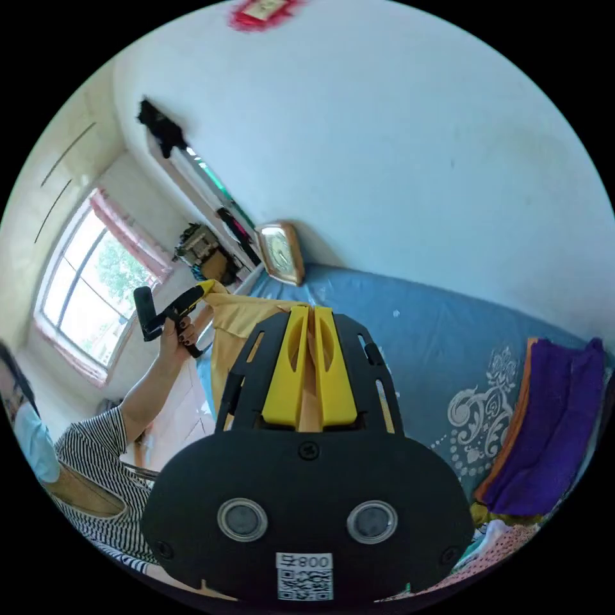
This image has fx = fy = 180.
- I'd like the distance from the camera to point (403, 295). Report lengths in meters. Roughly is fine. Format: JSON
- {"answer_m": 0.66}
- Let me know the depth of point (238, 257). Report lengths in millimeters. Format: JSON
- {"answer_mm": 2362}
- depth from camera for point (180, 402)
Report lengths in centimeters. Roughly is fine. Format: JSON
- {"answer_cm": 221}
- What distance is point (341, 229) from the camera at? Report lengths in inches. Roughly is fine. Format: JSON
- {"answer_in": 28}
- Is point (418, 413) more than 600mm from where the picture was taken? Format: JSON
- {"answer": false}
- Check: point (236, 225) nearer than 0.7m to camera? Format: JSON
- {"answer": false}
